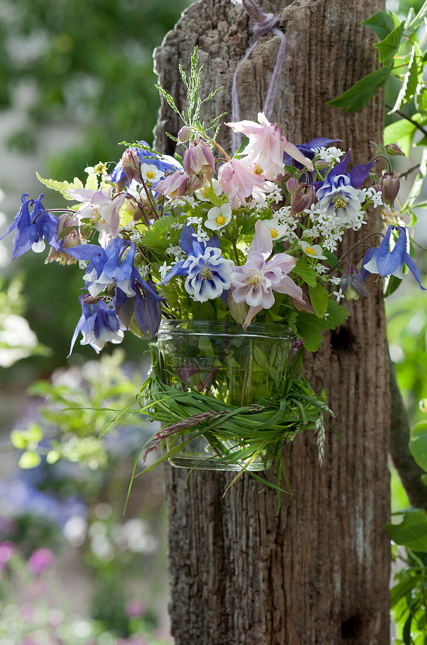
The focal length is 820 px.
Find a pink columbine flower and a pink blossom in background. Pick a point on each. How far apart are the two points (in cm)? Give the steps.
Pink columbine flower: at (263, 276), depth ≈ 53.1 cm
Pink blossom in background: at (267, 146), depth ≈ 55.3 cm
Offset in the image plane ≈ 8.9 cm
Depth offset = 55.3 - 53.1 = 2.2 cm
Distance = √(offset in the image plane² + depth offset²) = √(8.9² + 2.2²) = 9.2 cm
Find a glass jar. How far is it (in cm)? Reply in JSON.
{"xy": [222, 375], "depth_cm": 57.8}
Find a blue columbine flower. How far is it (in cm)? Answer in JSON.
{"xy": [202, 267], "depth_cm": 53.1}
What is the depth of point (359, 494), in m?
0.774
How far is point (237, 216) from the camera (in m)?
0.570
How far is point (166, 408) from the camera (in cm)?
57.9
